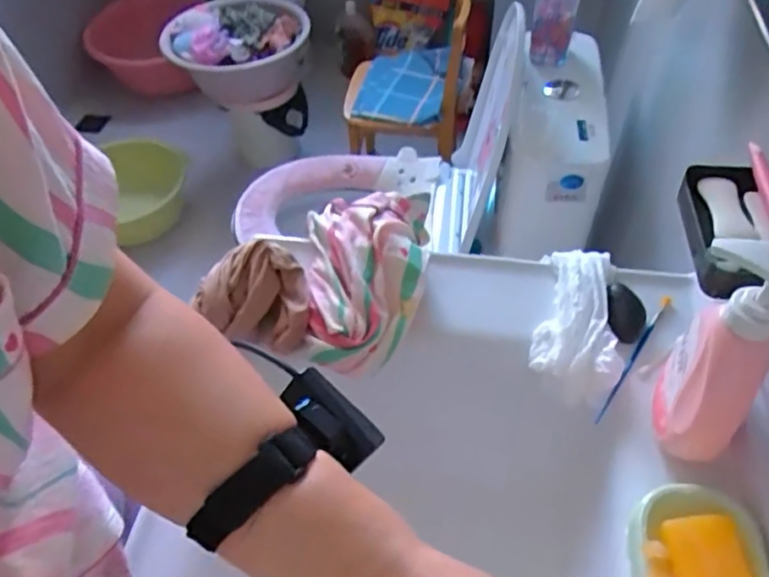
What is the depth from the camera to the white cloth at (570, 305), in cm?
60.1
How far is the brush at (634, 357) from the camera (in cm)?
58.5
